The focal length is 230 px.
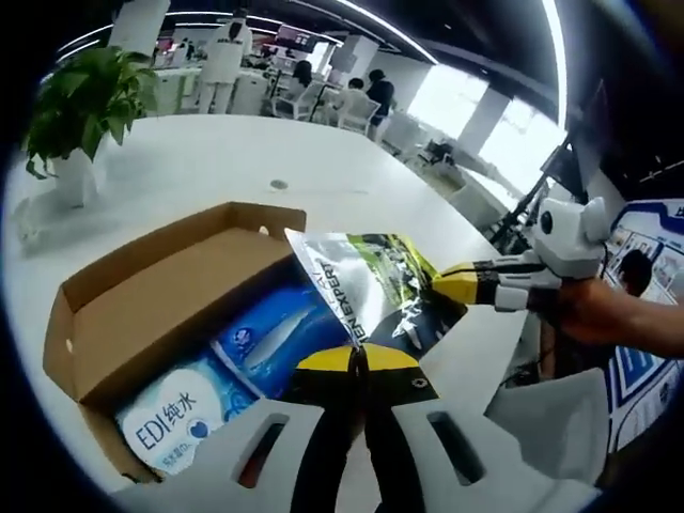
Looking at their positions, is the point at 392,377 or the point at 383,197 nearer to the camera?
the point at 392,377

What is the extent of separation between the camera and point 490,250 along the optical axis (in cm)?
71.4

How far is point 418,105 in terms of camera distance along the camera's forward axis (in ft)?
15.279

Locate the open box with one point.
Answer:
(139, 321)

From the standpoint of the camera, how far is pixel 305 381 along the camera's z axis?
73 mm

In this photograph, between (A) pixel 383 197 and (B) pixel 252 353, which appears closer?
(B) pixel 252 353

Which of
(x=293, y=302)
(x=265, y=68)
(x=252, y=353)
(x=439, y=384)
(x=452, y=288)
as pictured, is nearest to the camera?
(x=252, y=353)

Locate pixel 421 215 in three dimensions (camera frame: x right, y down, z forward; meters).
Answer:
(0.210, -0.099, 0.657)

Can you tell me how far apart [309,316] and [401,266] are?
103 millimetres

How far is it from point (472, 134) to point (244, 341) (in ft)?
18.005

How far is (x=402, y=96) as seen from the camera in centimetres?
478.7

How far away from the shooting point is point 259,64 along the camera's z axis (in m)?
3.513

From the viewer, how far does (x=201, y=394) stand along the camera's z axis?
0.116 metres

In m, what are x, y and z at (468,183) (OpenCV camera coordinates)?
(1.198, -0.664, 2.039)

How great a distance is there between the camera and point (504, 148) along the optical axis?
144.65 inches

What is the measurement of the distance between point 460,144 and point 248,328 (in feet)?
17.883

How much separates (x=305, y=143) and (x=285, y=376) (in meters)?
0.741

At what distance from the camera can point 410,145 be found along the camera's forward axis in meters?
3.319
